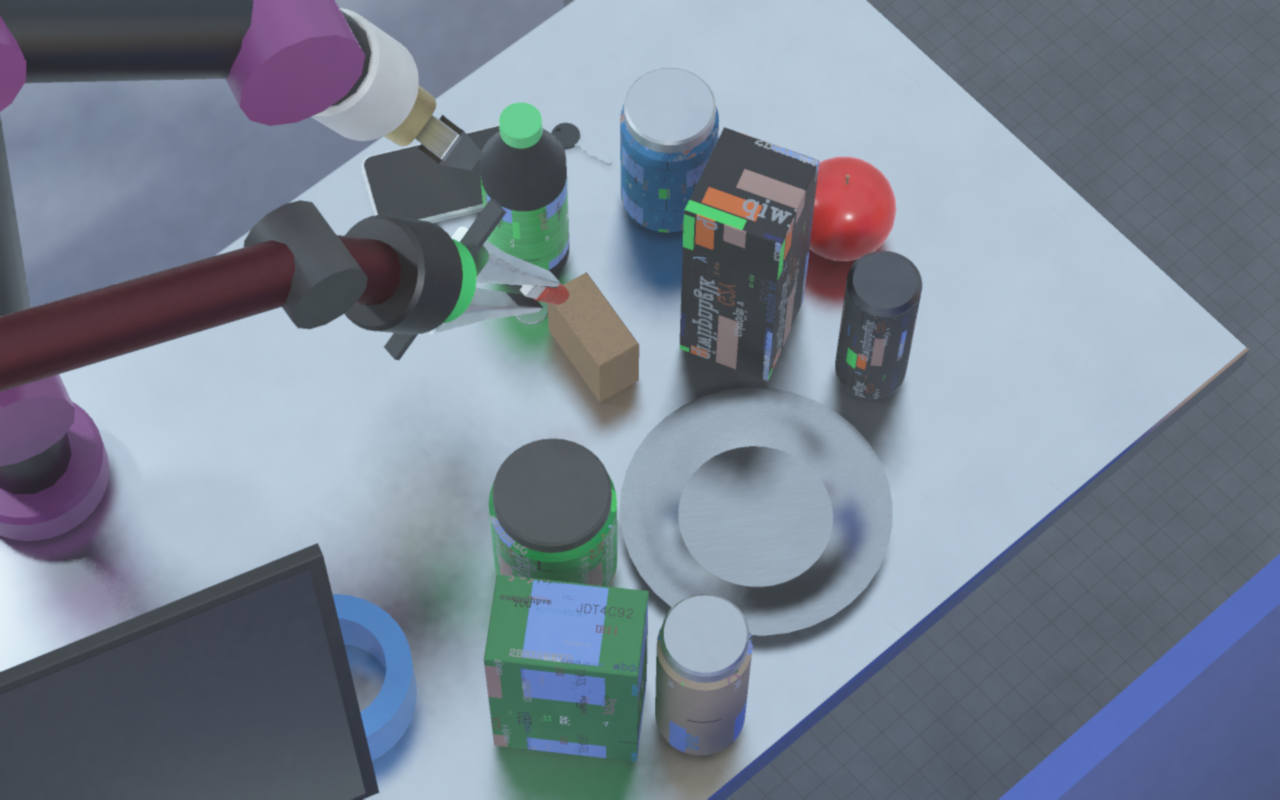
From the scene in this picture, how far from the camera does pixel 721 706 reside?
1.86 meters

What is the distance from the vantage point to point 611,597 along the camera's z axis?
5.988ft

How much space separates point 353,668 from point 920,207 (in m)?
0.56

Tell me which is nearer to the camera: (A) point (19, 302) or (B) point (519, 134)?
(A) point (19, 302)

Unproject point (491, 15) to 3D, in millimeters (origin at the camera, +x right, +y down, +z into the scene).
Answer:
(-142, -367, 2687)

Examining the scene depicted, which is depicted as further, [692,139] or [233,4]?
[692,139]

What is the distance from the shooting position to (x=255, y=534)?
2020 millimetres

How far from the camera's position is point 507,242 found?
2.06 metres

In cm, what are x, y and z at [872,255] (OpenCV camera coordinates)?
(16.3, -10.1, 197.3)

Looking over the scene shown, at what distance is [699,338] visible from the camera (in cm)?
206.3

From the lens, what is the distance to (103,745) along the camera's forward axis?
61.72 inches

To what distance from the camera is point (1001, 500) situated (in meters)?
2.04

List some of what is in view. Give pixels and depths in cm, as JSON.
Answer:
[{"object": "jar", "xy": [665, 145], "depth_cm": 202.6}, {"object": "box", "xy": [746, 252], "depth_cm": 192.8}]

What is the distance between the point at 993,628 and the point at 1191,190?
0.60m

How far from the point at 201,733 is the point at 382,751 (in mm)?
338

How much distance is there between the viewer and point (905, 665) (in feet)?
9.63

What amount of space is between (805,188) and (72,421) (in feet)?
1.72

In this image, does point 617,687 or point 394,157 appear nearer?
point 617,687
